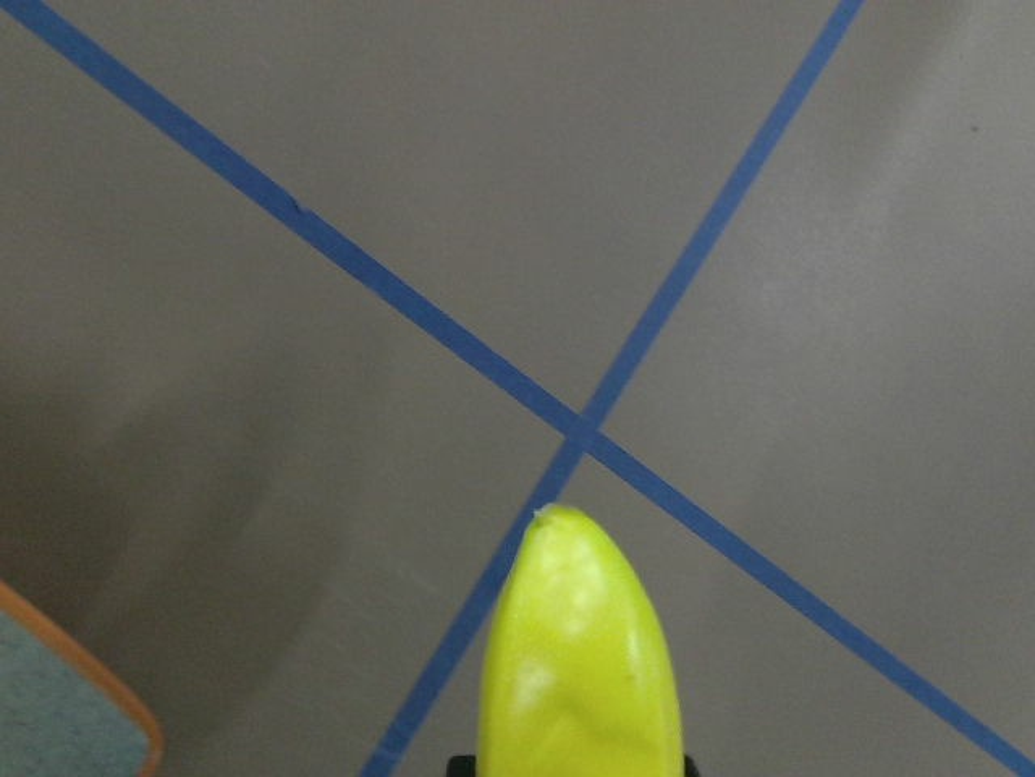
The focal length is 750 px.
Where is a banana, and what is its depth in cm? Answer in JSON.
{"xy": [579, 703], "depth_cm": 13.7}
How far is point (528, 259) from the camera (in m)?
0.30
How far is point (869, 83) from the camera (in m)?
0.36
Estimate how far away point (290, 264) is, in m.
0.27
